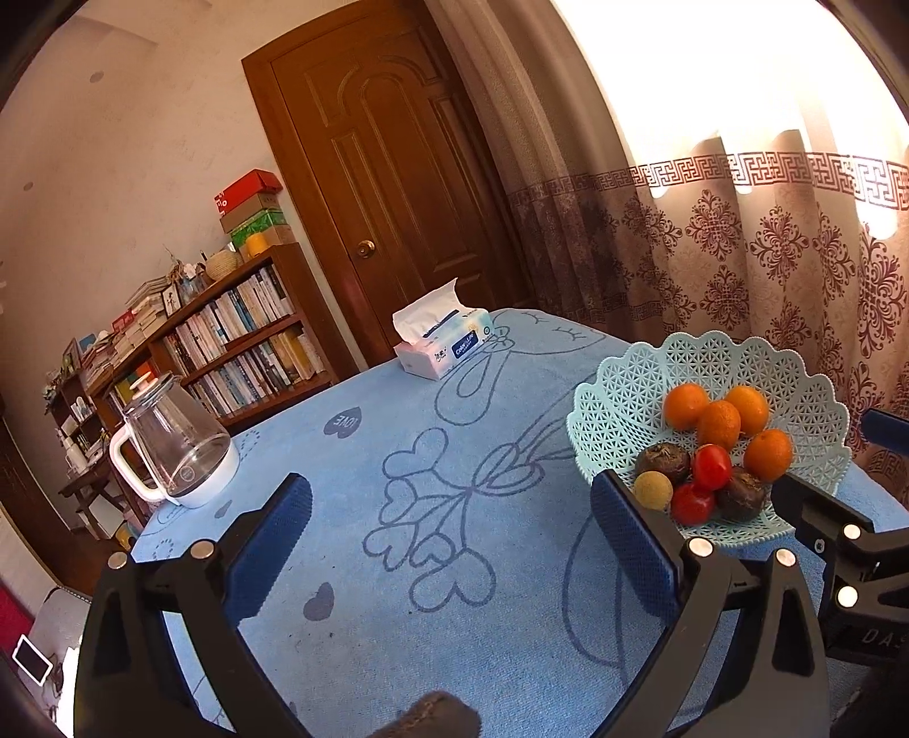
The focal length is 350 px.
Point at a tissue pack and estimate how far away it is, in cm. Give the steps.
Pixel: (440, 331)
Endpoints: (420, 298), (459, 362)
Size in the image = sqrt((459 - 420)^2 + (362 - 298)^2) = 75 px
Actual size: about 11.1 cm
Depth = focal length * actual size / size in the image = 350 * 11.1 / 75 = 51.8 cm
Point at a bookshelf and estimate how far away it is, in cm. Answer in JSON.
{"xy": [307, 316], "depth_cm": 121.7}
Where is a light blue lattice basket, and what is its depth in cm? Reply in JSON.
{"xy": [617, 416], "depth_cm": 26.0}
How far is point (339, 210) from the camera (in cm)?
125.1
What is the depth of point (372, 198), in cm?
124.1
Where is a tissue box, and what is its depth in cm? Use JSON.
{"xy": [430, 357], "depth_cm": 46.9}
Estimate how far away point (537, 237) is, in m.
1.029
